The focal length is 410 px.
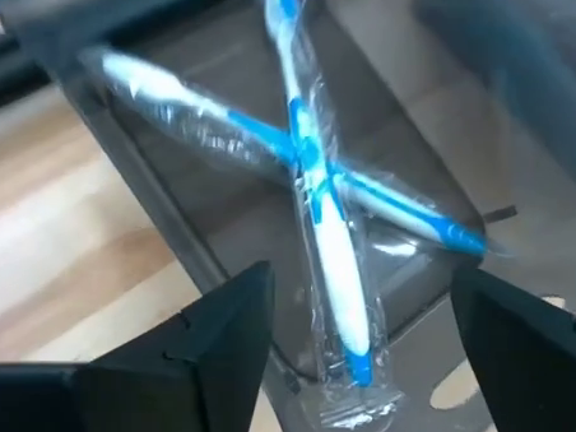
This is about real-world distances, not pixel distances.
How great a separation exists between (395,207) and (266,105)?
0.078m

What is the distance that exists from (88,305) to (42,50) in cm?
9.8

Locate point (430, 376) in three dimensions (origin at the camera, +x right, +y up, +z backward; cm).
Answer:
(6.6, -7.5, -18.6)

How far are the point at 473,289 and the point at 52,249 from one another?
0.167m

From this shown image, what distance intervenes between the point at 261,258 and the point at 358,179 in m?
0.056

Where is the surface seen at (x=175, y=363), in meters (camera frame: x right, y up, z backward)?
(-0.016, -0.021, -0.061)

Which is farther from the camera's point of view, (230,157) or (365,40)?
(365,40)

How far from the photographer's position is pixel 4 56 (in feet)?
0.574

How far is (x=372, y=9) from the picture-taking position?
0.711ft

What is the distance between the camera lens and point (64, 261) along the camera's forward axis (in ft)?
0.593

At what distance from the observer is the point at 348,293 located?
152 millimetres

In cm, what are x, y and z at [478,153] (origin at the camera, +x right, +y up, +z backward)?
(10.1, 3.3, -20.9)

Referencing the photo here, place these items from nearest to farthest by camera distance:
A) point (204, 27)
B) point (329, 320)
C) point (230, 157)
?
point (329, 320) → point (230, 157) → point (204, 27)

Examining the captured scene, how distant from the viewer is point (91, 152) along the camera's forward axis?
0.189 m

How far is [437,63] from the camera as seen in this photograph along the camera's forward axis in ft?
0.708

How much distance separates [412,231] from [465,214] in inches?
1.34

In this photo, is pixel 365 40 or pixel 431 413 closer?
pixel 431 413

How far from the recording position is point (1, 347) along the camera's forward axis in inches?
6.81

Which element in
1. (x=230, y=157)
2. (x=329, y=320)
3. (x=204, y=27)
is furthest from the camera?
(x=204, y=27)

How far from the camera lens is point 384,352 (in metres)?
0.185

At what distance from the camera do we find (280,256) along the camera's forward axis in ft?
0.615

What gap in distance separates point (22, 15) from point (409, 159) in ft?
0.531
